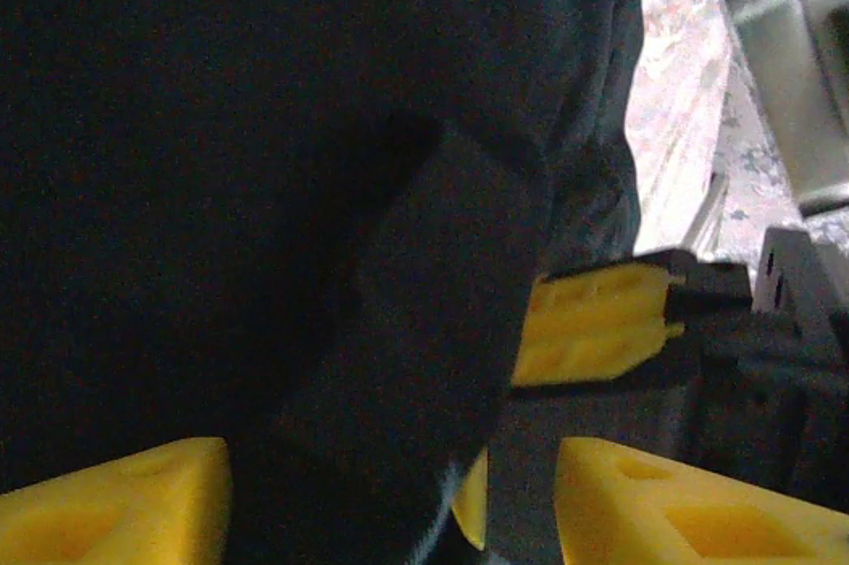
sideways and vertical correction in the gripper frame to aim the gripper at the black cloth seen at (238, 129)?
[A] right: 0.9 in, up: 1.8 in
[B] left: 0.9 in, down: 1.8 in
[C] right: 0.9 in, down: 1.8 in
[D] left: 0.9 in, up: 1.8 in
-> D
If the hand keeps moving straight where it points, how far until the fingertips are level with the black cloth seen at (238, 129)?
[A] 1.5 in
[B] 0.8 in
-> B
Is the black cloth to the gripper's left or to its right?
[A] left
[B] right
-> A
